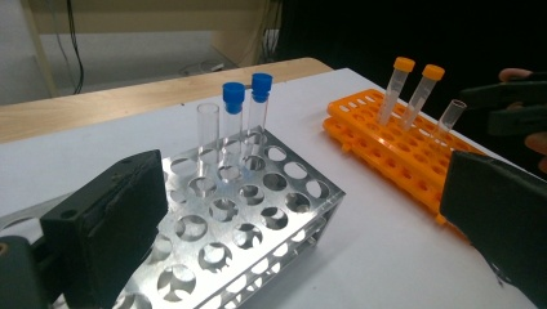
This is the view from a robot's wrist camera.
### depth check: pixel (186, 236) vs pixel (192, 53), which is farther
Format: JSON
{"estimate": "pixel (192, 53)"}

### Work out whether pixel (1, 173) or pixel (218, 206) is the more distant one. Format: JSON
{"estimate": "pixel (1, 173)"}

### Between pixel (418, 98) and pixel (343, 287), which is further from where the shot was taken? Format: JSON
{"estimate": "pixel (418, 98)"}

